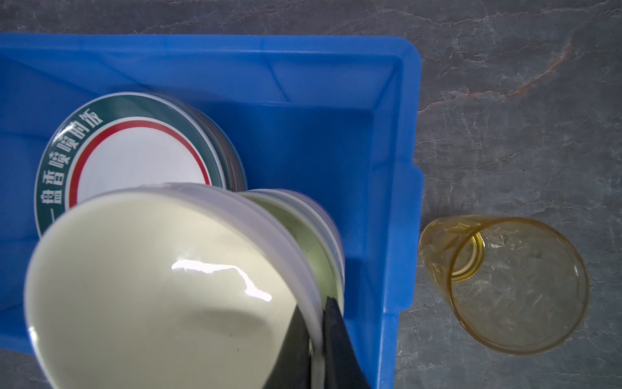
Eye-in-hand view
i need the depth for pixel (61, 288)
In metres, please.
0.086 m
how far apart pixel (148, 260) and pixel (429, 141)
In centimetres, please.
25.3 cm
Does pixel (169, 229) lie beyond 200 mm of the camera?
no
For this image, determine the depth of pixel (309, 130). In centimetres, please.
24.3 cm
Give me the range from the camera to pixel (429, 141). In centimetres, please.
23.4 cm
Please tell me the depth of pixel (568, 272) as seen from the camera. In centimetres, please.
14.5 cm
